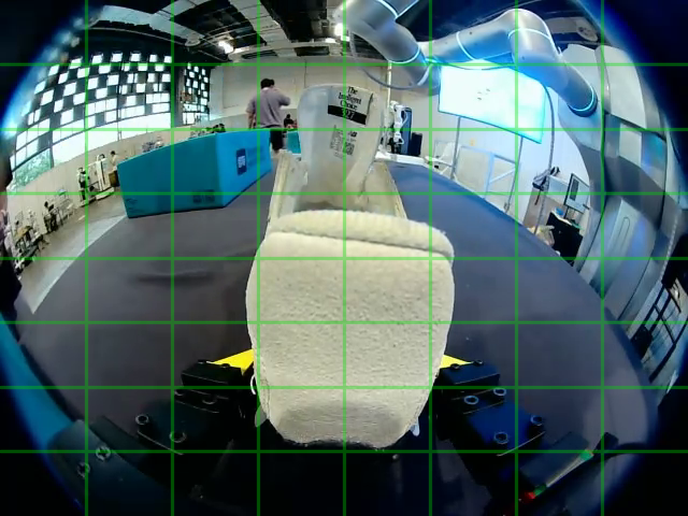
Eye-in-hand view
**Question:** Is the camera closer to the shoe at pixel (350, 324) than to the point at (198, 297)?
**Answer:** yes

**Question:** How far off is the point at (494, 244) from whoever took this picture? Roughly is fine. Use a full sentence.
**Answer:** The photo places the point at (494, 244) at a depth of 12 inches.

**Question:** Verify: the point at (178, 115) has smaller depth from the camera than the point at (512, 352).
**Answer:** no

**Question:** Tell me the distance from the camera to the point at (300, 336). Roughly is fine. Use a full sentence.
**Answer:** The range from the camera to the point at (300, 336) is 2 inches.

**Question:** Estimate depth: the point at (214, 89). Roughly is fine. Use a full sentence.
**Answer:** The photo places the point at (214, 89) at a depth of 189 inches.

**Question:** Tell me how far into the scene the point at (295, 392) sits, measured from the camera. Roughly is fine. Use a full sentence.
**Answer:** In this image, the depth of the point at (295, 392) is roughly 2 inches.

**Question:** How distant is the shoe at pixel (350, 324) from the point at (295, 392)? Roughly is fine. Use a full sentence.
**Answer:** A straight line from the point at (295, 392) to the shoe at pixel (350, 324) would be 1 inch long.

